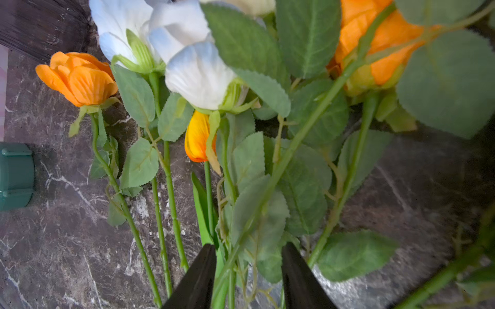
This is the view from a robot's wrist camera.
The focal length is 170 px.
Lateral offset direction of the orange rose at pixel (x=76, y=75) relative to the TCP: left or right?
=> Left.
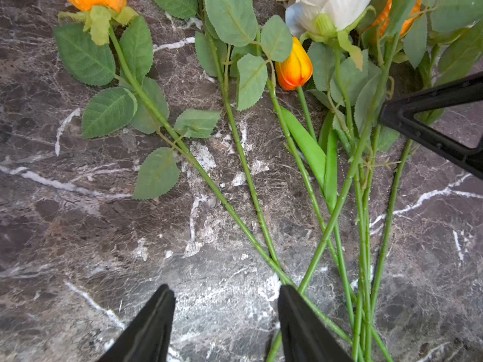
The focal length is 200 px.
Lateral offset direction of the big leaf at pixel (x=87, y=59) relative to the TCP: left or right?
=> Left.
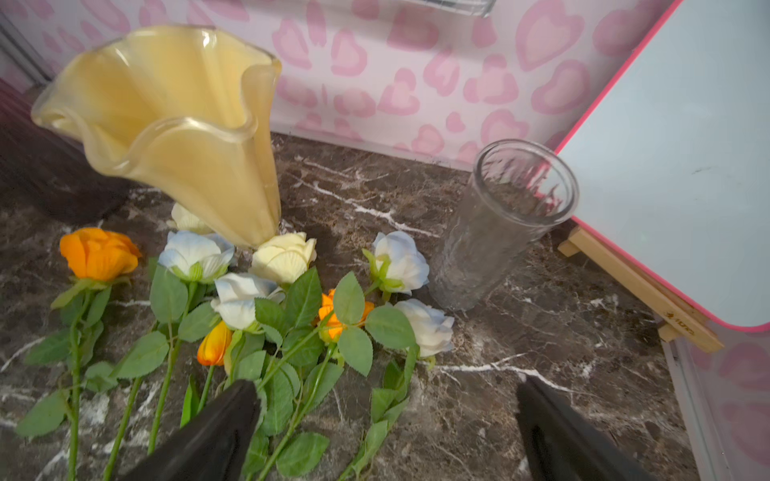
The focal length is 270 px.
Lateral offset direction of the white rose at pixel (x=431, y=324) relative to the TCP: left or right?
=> Right.
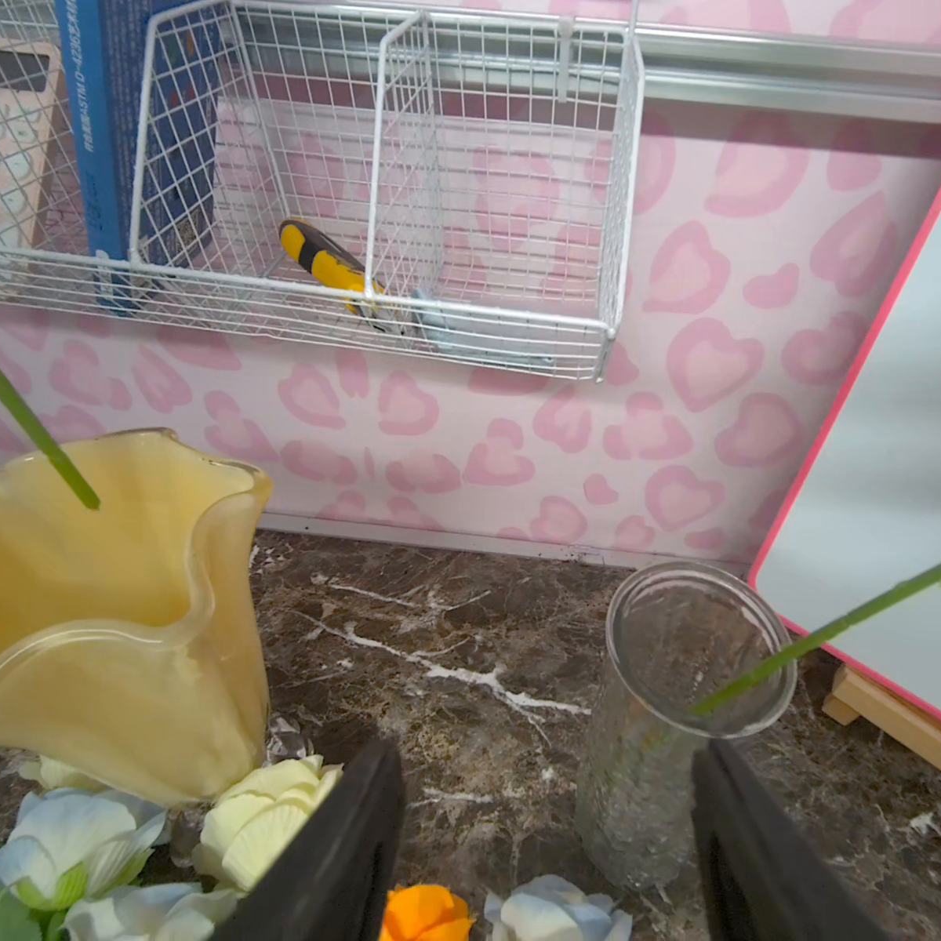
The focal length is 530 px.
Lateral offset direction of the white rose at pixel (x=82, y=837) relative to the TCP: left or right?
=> Left.
